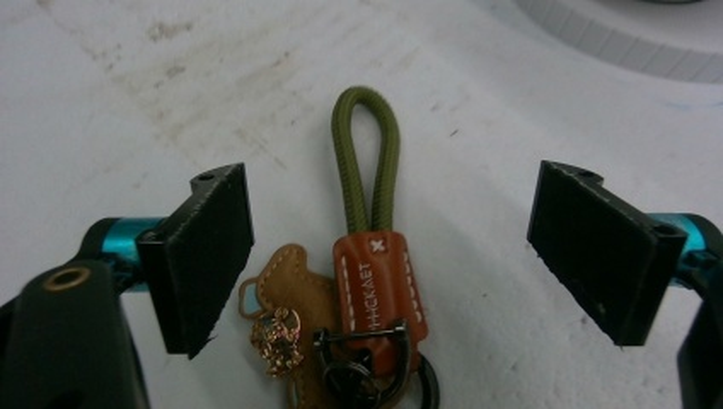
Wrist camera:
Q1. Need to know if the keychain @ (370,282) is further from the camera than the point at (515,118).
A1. nope

